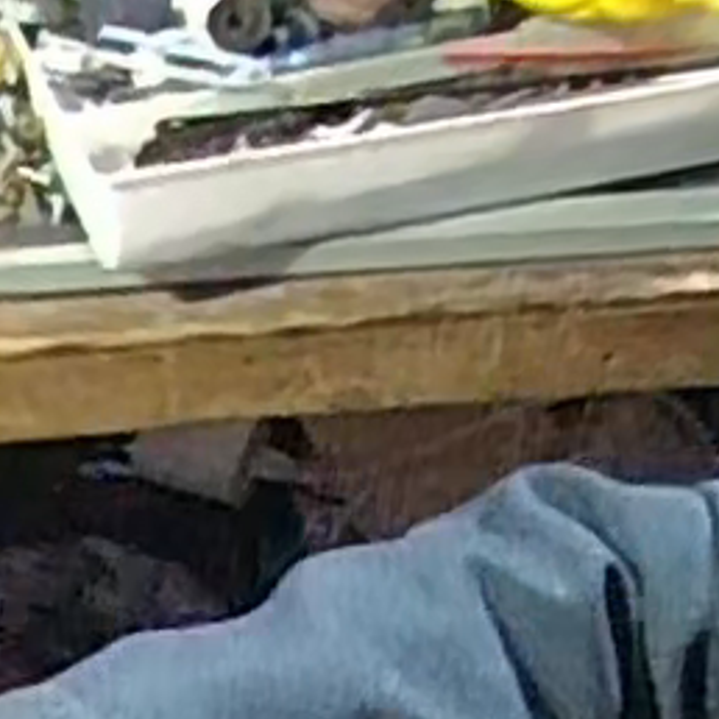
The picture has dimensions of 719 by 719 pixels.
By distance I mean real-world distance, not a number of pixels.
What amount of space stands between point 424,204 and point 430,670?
0.153 meters

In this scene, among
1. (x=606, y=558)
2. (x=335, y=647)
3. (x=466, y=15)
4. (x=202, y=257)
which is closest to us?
(x=335, y=647)

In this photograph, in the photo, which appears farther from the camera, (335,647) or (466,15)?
(466,15)

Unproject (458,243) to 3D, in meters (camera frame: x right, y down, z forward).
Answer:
(0.026, -0.030, 0.493)

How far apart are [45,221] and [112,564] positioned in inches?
14.09

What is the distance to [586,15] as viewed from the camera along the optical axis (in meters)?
0.527

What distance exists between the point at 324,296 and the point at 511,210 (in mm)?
55

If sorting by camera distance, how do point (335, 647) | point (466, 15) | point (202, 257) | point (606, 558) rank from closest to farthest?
point (335, 647)
point (606, 558)
point (202, 257)
point (466, 15)

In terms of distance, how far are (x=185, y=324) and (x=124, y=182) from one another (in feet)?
0.137

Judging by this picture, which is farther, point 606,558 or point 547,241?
point 547,241

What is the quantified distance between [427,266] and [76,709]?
0.614 ft

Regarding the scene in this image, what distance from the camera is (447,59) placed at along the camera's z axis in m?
0.523

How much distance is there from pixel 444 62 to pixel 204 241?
93mm

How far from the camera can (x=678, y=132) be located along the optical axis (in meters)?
0.504

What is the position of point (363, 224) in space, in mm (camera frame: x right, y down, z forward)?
(1, -35, 488)

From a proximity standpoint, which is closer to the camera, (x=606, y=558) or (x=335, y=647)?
(x=335, y=647)

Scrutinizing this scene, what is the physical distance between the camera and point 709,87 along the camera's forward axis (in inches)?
19.78

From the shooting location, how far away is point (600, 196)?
1.647 feet

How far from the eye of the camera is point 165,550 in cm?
83.8

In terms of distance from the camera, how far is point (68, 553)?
0.828m

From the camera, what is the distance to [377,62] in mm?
519

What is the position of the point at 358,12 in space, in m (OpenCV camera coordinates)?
(-0.001, -0.099, 0.538)

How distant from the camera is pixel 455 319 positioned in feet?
1.586
